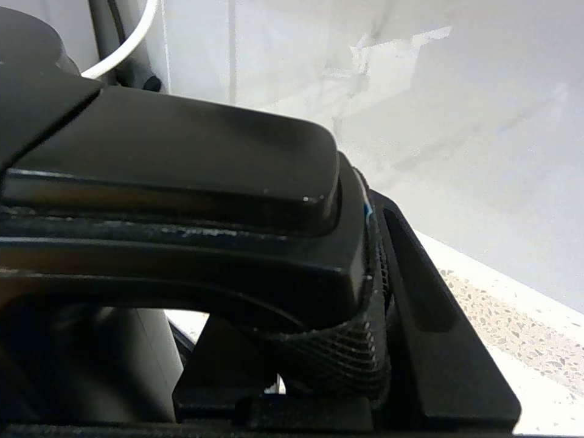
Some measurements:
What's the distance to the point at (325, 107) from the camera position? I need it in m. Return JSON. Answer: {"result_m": 0.300}
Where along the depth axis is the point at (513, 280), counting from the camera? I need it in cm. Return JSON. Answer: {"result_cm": 25.9}
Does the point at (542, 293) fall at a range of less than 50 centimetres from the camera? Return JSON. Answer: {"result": true}
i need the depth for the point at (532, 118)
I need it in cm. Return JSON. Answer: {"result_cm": 21.7}
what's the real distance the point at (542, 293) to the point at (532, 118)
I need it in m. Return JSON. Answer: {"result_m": 0.113}
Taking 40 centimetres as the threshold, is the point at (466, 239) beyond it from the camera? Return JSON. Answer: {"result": false}
